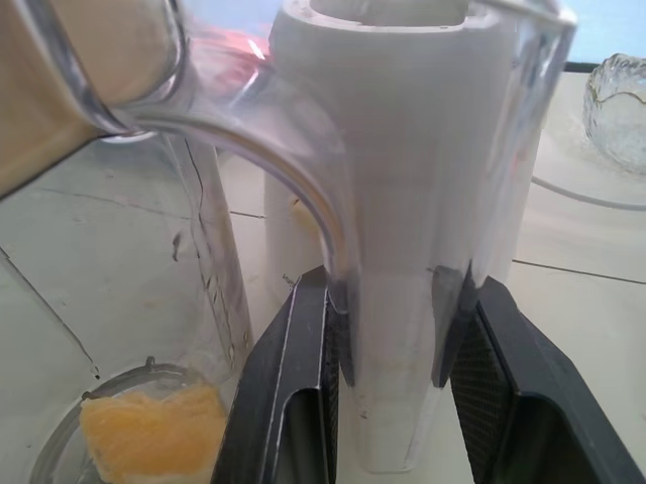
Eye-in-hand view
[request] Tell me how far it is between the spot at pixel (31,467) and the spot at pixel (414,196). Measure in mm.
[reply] Approximately 153 millimeters
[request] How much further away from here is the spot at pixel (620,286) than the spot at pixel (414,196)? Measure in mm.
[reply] Approximately 173 millimeters
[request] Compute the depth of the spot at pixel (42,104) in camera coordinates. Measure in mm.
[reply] Approximately 67 millimeters
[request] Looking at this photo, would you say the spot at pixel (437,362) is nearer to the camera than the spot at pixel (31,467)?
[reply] Yes
